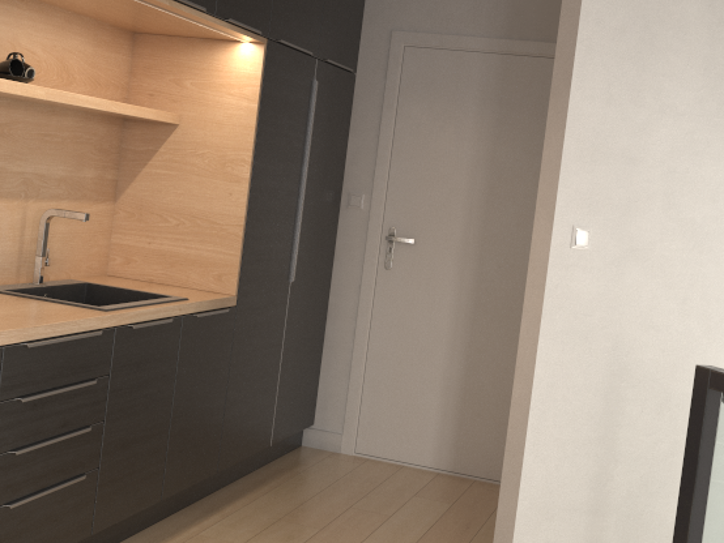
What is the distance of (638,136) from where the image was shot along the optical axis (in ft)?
13.3

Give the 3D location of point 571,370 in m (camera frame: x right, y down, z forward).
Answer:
(0.72, 0.34, 4.05)

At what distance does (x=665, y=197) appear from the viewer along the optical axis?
4.15 meters

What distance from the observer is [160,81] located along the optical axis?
4.75 metres

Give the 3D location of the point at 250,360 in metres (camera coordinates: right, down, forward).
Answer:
(-0.48, 0.38, 4.94)

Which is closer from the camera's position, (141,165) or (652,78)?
(652,78)

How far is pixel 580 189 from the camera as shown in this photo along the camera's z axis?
3.97m

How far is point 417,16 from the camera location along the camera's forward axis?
18.6 feet

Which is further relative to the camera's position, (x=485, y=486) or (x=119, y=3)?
(x=485, y=486)

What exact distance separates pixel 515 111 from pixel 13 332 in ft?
10.0

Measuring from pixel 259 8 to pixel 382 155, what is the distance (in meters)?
1.42

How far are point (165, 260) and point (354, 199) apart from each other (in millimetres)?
1326

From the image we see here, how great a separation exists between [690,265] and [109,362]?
2.09 m

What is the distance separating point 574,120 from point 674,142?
0.45 meters

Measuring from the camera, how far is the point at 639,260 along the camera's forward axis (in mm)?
4131

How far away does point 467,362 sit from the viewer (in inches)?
223

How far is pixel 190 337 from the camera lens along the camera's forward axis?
4.32 meters

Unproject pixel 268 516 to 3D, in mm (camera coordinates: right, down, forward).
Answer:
(-374, 975, 4661)

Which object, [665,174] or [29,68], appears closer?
[29,68]

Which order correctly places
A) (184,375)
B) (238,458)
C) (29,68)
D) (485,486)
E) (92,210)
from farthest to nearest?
(485,486)
(238,458)
(92,210)
(184,375)
(29,68)

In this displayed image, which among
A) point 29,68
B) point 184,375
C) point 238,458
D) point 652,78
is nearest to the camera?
point 29,68

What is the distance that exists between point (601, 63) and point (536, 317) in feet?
2.94

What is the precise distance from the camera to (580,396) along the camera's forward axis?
408cm
